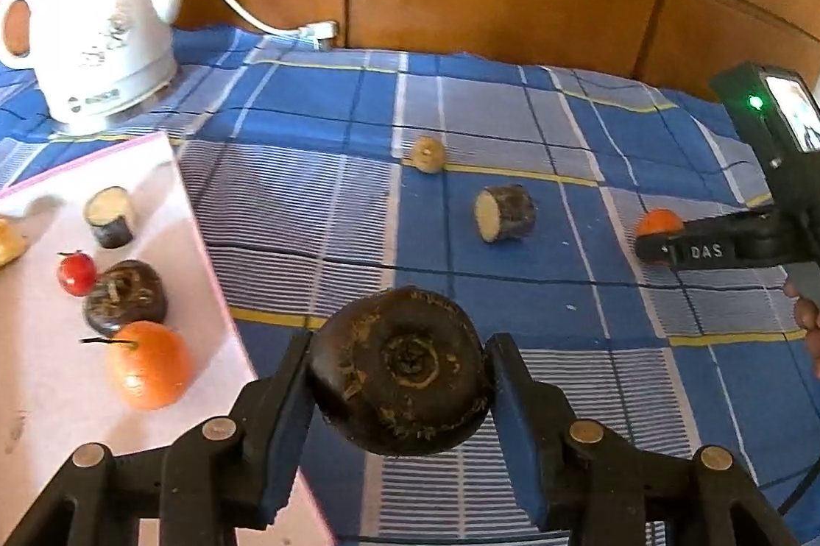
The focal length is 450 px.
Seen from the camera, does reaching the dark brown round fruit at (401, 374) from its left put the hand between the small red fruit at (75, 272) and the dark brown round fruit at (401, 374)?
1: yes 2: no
1: yes
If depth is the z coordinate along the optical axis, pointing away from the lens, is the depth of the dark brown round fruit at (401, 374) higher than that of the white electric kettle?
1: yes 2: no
2: no
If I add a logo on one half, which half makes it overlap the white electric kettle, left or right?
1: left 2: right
1: left
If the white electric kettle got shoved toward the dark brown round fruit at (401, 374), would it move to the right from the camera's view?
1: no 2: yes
2: yes
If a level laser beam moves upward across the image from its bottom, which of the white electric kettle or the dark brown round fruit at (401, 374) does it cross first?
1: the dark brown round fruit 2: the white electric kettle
1: the dark brown round fruit
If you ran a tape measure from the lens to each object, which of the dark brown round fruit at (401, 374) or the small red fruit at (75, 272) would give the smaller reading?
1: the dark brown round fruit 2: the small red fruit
1: the dark brown round fruit
